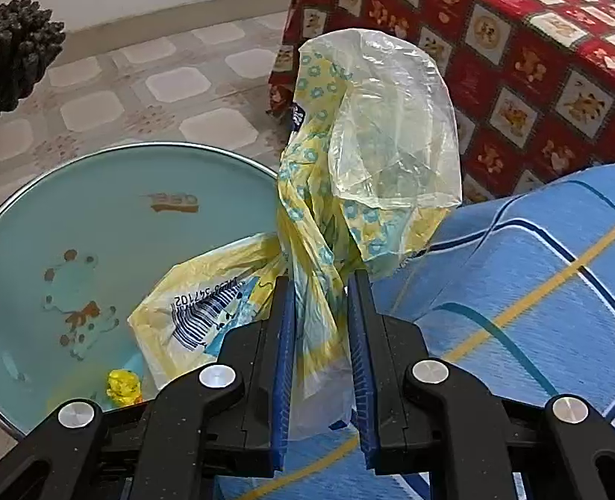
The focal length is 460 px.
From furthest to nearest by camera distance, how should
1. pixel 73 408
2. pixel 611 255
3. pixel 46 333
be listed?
pixel 46 333
pixel 611 255
pixel 73 408

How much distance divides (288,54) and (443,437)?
45.26 inches

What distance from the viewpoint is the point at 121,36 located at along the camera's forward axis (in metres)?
1.514

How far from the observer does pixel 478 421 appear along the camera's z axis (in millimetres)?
69

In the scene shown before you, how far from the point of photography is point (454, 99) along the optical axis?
77.6 centimetres

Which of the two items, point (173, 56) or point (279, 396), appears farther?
point (173, 56)

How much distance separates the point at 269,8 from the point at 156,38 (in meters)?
0.529

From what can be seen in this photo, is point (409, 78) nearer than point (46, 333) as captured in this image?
Yes

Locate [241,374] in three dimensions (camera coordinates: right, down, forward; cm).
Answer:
(-1.2, 2.3, 8.4)

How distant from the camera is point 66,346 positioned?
342 mm

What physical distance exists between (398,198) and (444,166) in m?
0.018

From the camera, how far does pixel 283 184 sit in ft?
0.461

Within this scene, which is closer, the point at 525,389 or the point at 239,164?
the point at 525,389

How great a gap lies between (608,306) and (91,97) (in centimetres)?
149.9

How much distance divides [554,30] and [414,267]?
18.58 inches

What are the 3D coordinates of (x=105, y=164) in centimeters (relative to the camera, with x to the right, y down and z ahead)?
(-14.2, -5.6, 29.8)

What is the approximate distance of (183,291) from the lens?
13.2 cm

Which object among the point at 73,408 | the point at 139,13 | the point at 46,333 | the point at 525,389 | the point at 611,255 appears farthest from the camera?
the point at 139,13

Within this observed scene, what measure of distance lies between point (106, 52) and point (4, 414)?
1.677 meters

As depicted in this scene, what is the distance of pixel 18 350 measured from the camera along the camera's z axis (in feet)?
0.860

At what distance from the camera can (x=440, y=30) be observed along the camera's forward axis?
2.378 feet

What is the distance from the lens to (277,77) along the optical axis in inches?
45.49

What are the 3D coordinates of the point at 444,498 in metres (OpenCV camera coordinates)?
(0.020, 0.039, 0.061)
